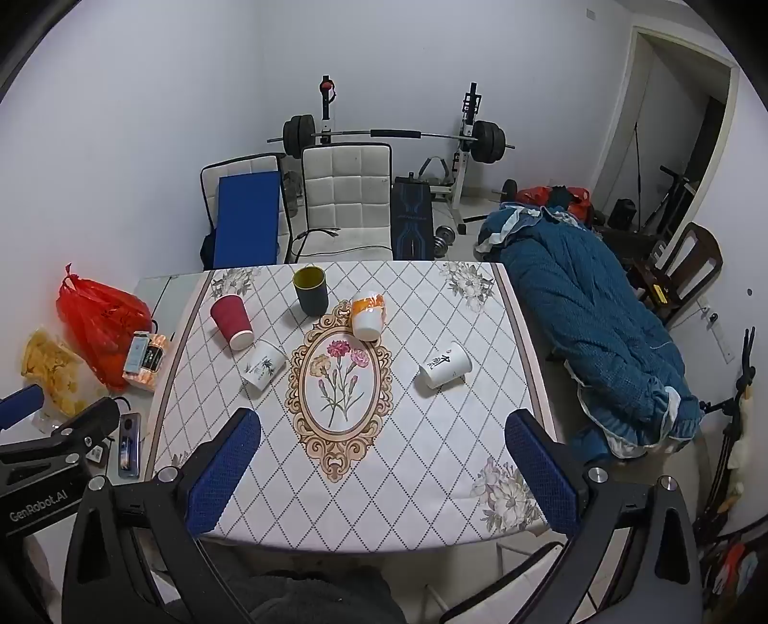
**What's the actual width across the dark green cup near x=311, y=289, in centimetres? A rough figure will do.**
Around 7 centimetres.

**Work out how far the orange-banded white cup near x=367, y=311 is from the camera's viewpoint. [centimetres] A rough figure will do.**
Around 62 centimetres.

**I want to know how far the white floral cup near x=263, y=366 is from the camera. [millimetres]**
Around 553 millimetres.

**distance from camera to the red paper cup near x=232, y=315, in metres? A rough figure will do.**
Around 0.61 metres.

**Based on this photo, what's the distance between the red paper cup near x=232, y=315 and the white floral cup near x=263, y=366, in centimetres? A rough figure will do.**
Around 16 centimetres.

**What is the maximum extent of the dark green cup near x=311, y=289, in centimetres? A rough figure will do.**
Around 12 centimetres.

